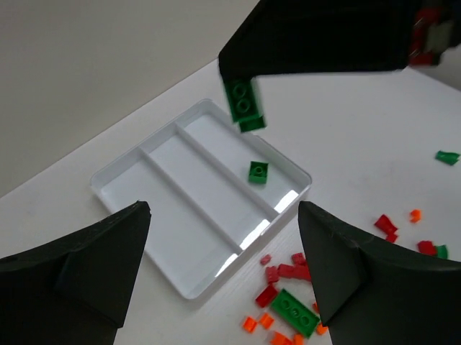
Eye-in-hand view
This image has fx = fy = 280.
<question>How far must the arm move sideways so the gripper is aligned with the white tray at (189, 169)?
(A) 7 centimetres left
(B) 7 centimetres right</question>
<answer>A</answer>
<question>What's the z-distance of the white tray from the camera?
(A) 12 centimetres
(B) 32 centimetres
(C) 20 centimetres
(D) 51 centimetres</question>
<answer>D</answer>
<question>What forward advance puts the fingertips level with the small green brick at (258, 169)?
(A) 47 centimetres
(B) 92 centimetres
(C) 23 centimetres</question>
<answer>C</answer>
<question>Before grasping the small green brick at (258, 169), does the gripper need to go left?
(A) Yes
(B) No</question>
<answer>B</answer>
